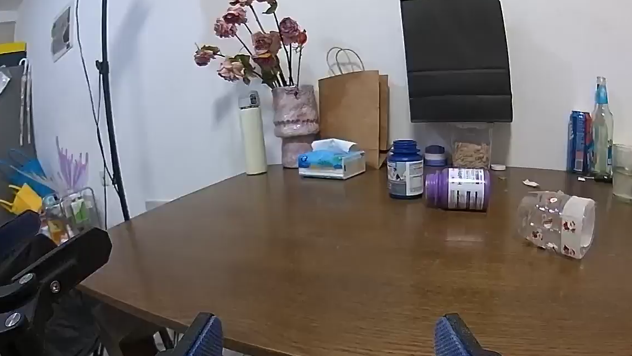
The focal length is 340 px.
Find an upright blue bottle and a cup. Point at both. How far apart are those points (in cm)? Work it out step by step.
Upright blue bottle: at (404, 170), depth ≈ 55.9 cm
Cup: at (556, 222), depth ≈ 31.4 cm
Offset across the image ≈ 15.2 cm
Depth offset = 55.9 - 31.4 = 24.5 cm
Total distance = sqrt(offset across the image^2 + depth offset^2) = sqrt(15.2^2 + 24.5^2) = 28.8 cm
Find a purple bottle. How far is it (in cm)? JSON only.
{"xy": [456, 189], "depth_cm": 47.5}
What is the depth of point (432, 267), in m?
0.341
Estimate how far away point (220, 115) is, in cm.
114.5
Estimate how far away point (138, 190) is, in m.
1.472
